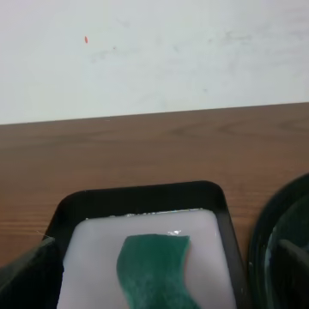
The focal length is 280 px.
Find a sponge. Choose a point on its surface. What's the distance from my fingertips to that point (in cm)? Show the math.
Where the fingertips would meet: pixel (164, 254), depth ≈ 9.5 cm
Sponge: pixel (156, 268), depth ≈ 24.5 cm
Forward = object depth - fingertip depth = 24.5 - 9.5 = 15.0 cm
Right of the fingertips ≈ -0.8 cm
Down from the fingertips ≈ 6.6 cm
Total distance = √(forward² + right² + down²) = √(15.0² + (-0.8)² + 6.6²) = 16.4 cm
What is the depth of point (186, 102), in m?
0.60
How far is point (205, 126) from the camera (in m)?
0.54
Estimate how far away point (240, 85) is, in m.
0.57
